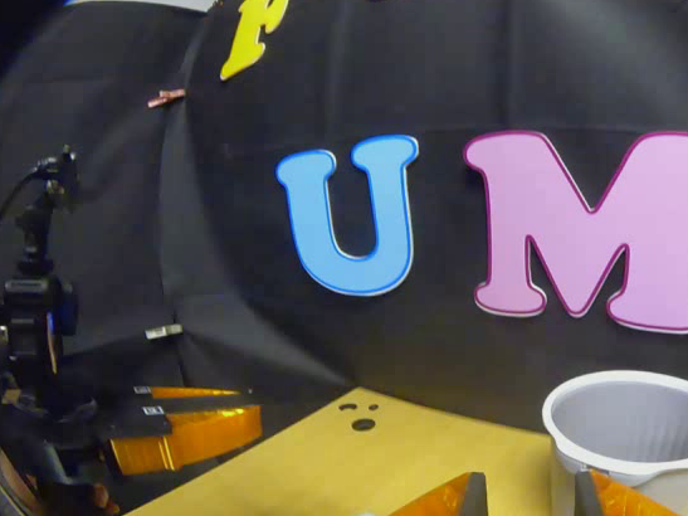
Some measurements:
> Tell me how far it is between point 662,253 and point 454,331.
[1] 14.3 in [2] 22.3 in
[1] 14.3 in
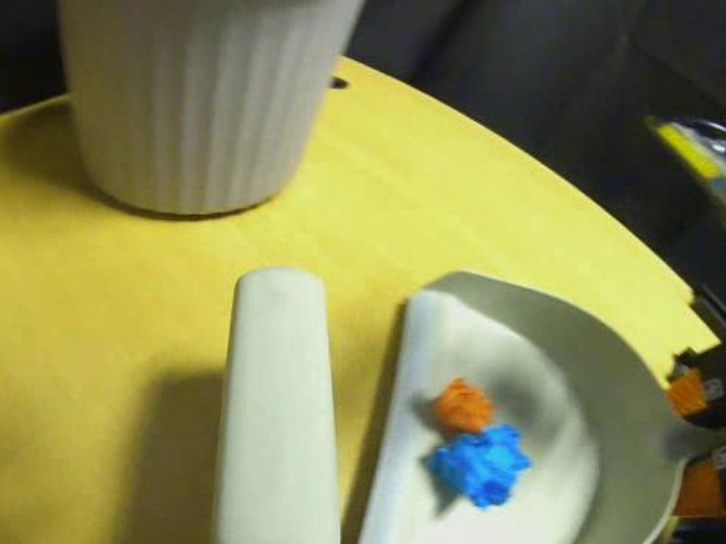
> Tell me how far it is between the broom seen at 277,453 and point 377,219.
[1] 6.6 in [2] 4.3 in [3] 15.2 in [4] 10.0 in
[4] 10.0 in
